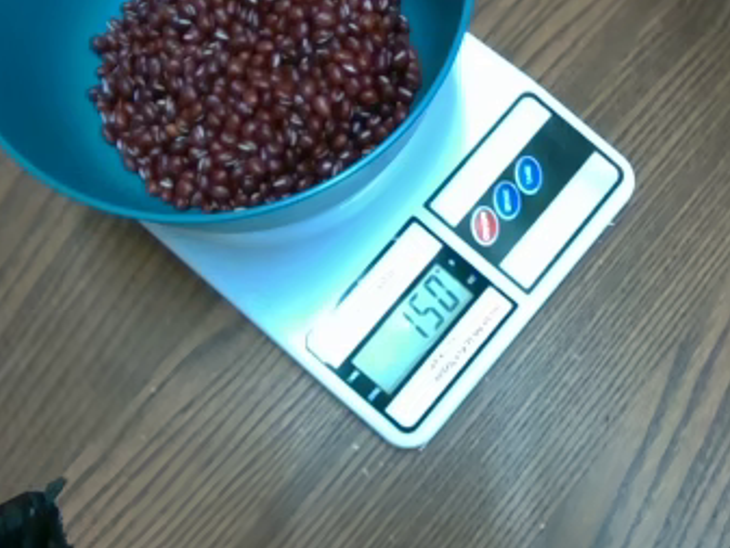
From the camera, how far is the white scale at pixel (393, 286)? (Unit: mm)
In camera coordinates, the white scale at pixel (393, 286) has a depth of 281 mm.
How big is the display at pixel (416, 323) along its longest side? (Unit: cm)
Along its longest axis, the display at pixel (416, 323) measures 5.2 cm.
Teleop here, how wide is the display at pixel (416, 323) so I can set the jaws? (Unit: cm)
The display at pixel (416, 323) is roughly 2.0 cm across.
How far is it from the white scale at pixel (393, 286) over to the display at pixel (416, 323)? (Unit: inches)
The 3D distance between the white scale at pixel (393, 286) and the display at pixel (416, 323) comes to 0.7 in.
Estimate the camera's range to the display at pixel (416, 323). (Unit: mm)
In this image, the depth of the display at pixel (416, 323) is roughly 279 mm.
